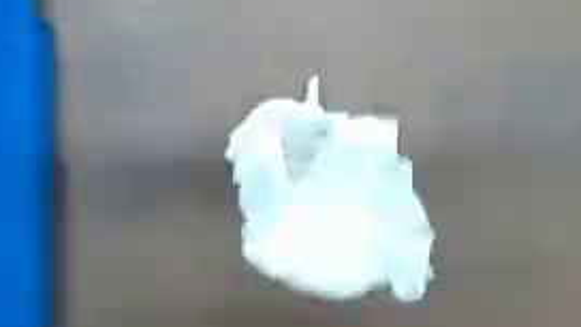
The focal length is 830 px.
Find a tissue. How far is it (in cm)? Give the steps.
Location: (338, 225)
Edges: (311, 80), (346, 297)
Size in pixels = √((346 - 311)² + (297 - 80)²) = 220 px
Physical size ≈ 10.2 cm
Distance from the camera = focal length × physical size / size in pixels = 830 × 10.2 / 220 = 38.5 cm
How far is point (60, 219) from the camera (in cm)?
39.1
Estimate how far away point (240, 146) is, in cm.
38.4
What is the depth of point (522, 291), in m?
0.411
